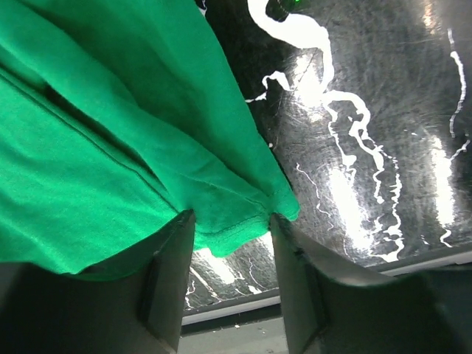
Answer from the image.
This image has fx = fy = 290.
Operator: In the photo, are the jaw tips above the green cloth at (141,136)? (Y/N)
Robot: N
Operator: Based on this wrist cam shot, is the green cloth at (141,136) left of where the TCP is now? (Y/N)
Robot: Y
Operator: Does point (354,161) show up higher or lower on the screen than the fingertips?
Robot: higher
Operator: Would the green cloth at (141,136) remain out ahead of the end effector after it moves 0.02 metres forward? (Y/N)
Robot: N
